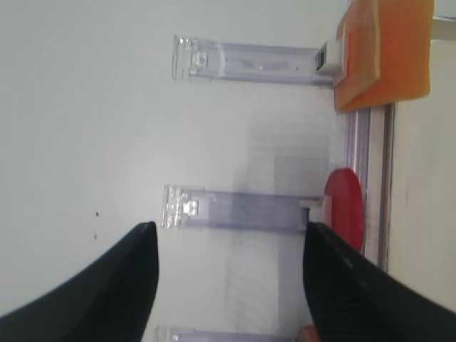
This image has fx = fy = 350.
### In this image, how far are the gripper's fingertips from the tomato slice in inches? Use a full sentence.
Measured from the fingertips, the tomato slice is 6.5 in away.

